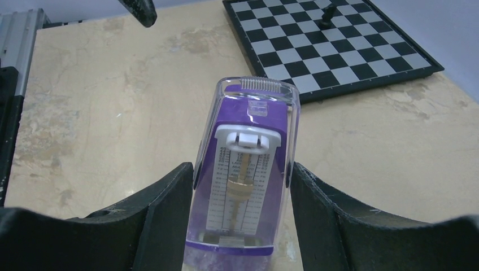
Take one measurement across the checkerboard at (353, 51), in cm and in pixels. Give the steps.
Real span ≈ 32.6 cm
Edge pixels: (246, 51), (425, 51)
Span in pixels = 425 - 246 = 179 px
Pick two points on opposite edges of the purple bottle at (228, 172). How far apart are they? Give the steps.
Real span ≈ 5.0 cm
Edge pixels: (194, 167), (288, 183)
Span in pixels = √((288 - 194)² + (183 - 167)²) = 95 px
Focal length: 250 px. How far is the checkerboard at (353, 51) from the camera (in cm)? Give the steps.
Depth = focal length × real span / span in pixels = 250 × 32.6 / 179 = 45.5 cm
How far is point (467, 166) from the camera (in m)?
0.337
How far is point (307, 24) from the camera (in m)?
0.483
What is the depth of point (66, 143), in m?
0.348
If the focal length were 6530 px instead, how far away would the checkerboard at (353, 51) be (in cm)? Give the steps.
Depth = focal length × real span / span in pixels = 6530 × 32.6 / 179 = 1189.3 cm
